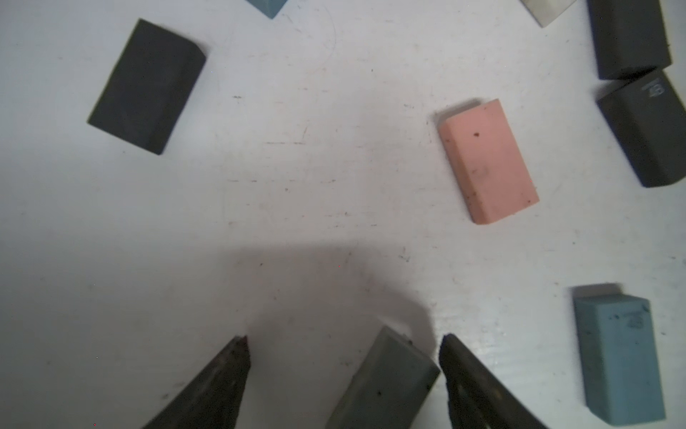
Prompt: Would shoving the blue eraser near (622, 388) leftward bring it closer to the middle of the picture?
Response: Yes

Prompt: If a detector's box for the teal eraser near (391, 383) landed squarely on the blue eraser near (622, 388), is the box displaced to the left or right of where it belongs?
Response: Right

Prompt: In a Cartesian frame with y pointing up over the image, would subtracting the y of the teal eraser near (391, 383) from the y of the pink eraser near (487, 161) give a negative or positive number?
Response: Positive

